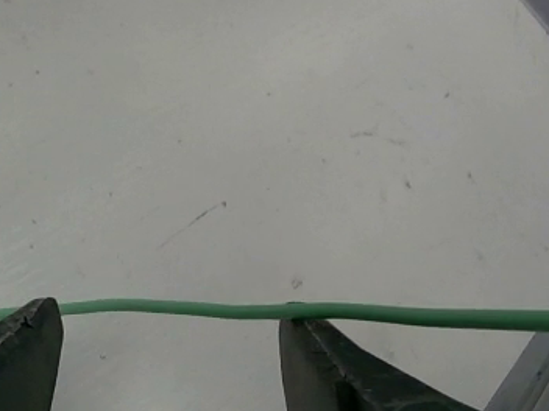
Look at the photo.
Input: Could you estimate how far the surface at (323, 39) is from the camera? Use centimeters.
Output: 35.8 cm or so.
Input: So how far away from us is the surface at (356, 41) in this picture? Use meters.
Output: Maybe 0.372 m.
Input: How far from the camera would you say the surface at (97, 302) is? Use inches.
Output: The depth is 8.8 in.
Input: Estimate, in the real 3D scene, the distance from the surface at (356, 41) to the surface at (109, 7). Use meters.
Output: roughly 0.150 m
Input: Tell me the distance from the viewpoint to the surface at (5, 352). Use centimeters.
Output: 10.2 cm from the camera.
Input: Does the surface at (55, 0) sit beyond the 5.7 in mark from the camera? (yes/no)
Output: yes
